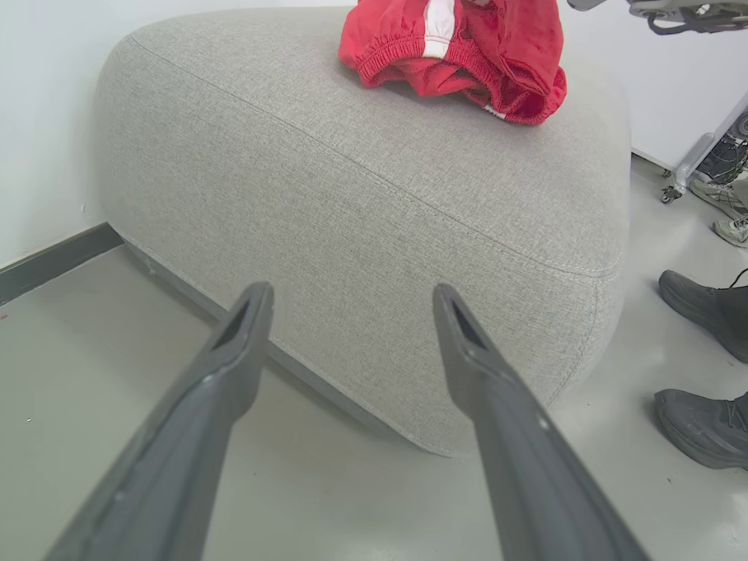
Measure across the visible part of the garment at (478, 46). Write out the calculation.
True span ~ 19.6 cm
Endpoints: (340, 46), (562, 46)
Span in pixels = 562 - 340 = 222 px
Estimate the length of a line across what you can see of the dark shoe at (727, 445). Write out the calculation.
True span ~ 9.4 cm
Endpoints: (722, 468), (737, 409)
Span in pixels = sqrt((737 - 722)**2 + (468 - 409)**2) = 61 px
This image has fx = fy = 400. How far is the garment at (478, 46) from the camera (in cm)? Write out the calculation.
Depth = focal length * true span / span in pixels = 400 * 19.6 / 222 = 35.3 cm
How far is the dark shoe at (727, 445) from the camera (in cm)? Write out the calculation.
Depth = focal length * true span / span in pixels = 400 * 9.4 / 61 = 61.6 cm
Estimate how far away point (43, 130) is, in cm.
42.6
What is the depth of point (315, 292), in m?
0.356
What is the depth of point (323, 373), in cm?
41.0
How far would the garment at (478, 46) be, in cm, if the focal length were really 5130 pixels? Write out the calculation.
Depth = focal length * true span / span in pixels = 5130 * 19.6 / 222 = 452.9 cm
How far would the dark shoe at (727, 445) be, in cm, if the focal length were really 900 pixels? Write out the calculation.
Depth = focal length * true span / span in pixels = 900 * 9.4 / 61 = 138.7 cm
